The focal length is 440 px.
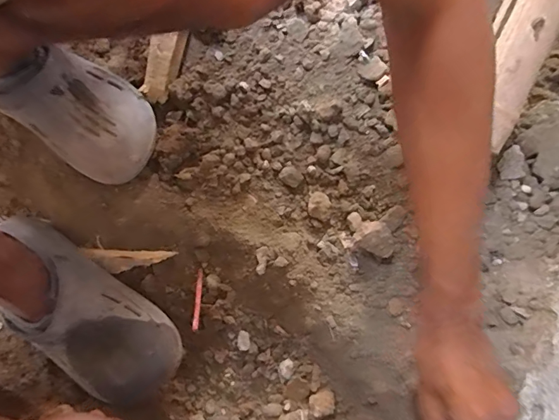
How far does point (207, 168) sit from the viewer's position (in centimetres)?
53.6

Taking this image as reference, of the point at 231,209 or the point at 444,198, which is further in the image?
the point at 231,209

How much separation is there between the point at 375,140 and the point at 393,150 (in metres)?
0.025

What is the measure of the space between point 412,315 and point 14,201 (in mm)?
507

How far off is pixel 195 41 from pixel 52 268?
0.311 metres

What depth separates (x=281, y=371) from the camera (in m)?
0.518

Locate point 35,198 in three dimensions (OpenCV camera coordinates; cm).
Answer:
(-30.7, -1.5, 55.0)

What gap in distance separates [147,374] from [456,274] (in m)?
0.336

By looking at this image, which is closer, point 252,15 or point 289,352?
point 252,15

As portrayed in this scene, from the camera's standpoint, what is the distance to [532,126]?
0.494m

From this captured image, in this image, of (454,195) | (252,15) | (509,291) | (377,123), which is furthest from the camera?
(377,123)

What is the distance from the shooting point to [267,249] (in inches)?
20.12

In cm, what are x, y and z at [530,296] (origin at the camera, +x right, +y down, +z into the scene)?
(26.3, 9.0, 45.9)

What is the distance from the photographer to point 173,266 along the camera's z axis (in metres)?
0.545

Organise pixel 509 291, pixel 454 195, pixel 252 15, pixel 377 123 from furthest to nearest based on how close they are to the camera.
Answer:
pixel 377 123 → pixel 509 291 → pixel 454 195 → pixel 252 15

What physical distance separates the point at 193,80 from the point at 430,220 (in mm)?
334

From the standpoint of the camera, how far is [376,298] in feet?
1.619

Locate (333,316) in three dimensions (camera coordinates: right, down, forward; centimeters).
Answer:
(6.0, 11.8, 48.6)

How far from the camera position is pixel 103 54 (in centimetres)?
58.4

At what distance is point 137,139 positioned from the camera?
19.99 inches

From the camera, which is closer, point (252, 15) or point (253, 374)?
point (252, 15)

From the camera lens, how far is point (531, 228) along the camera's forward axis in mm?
489

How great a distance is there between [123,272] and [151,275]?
0.037 meters
